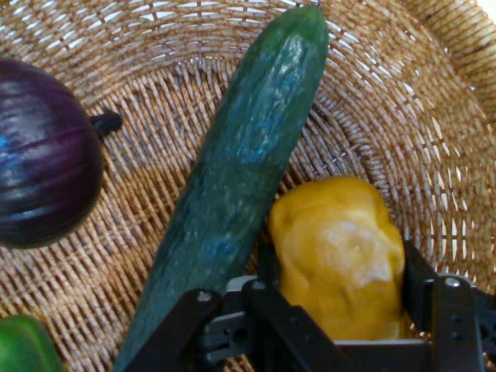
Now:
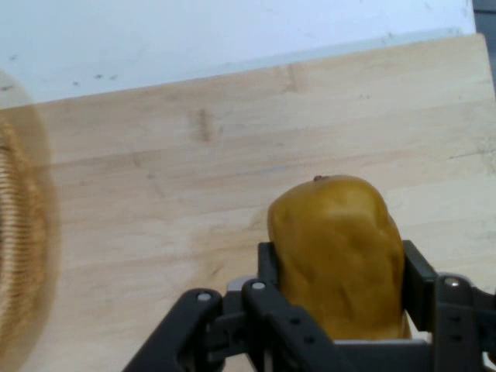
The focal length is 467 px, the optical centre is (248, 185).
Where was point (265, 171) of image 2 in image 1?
out of view
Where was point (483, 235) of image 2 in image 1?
out of view
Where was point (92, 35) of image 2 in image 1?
out of view
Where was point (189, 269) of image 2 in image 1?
out of view
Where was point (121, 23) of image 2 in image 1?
out of view
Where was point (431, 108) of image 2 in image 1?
out of view
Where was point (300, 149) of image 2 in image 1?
out of view
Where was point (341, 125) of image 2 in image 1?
out of view
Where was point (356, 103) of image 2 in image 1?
out of view
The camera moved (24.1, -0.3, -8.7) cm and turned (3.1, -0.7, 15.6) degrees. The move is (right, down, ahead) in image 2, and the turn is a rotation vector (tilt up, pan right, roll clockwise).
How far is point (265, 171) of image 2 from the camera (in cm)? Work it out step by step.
Same point in image 1: out of view, so can't triangulate
Depth ~ 31.3 cm
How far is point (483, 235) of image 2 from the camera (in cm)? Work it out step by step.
Same point in image 1: out of view, so can't triangulate
Depth ~ 29.6 cm
